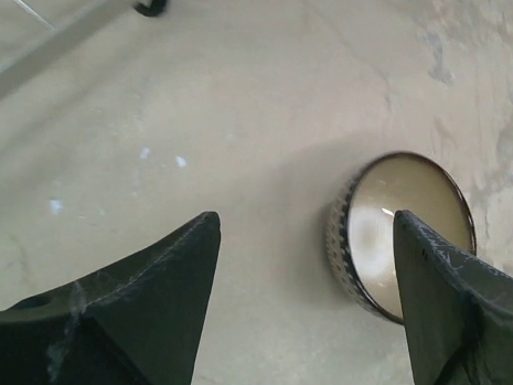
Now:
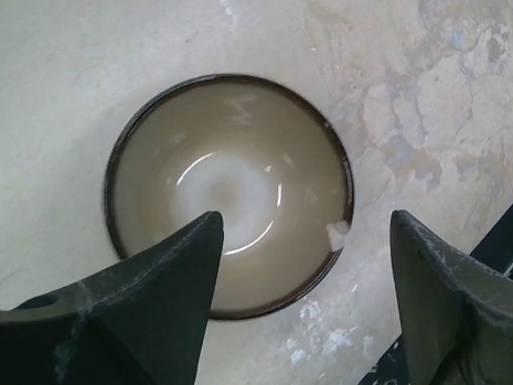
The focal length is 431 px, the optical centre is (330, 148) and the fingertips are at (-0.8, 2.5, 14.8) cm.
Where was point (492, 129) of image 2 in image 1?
out of view
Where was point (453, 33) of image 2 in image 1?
out of view
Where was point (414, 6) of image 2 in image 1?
[494, 144]
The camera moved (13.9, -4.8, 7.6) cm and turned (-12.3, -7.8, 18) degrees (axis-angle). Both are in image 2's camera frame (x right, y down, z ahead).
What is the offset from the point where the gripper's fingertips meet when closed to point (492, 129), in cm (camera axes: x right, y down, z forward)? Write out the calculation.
Same point in image 1: out of view, so can't triangulate
Depth by eye ≈ 32.5 cm
Right of the camera = (x − centre x) × depth ÷ focal length = (492 − 330) × 32.5 ÷ 431 = 12.2 cm
Down from the camera = (y − centre y) × depth ÷ focal length = (129 − 148) × 32.5 ÷ 431 = -1.4 cm
Offset = (right, down, depth) − fingertips = (12.2, -1.4, 32.5) − (-0.8, 2.5, 14.8) = (13.0, -3.9, 17.7) cm
Is that point where the fingertips would close? no
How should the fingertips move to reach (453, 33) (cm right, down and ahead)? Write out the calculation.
Same point in image 1: out of view, so can't triangulate
Depth by eye ≈ 33.1 cm
Right of the camera ≈ 9.6 cm
Down from the camera ≈ -8.9 cm
Offset = (right, down, depth) − fingertips = (9.6, -8.9, 33.1) − (-0.8, 2.5, 14.8) = (10.4, -11.4, 18.3) cm
Is that point where the fingertips would close? no
